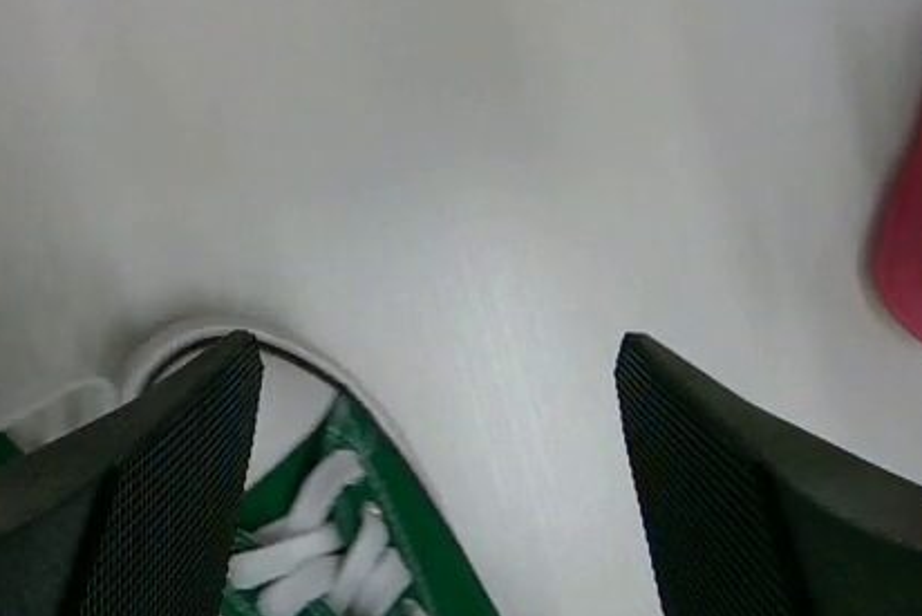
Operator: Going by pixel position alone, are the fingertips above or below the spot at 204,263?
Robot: below
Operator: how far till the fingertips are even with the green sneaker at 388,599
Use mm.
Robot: 12 mm
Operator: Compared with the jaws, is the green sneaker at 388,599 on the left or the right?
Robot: left
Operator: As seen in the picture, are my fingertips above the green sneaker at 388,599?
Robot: yes
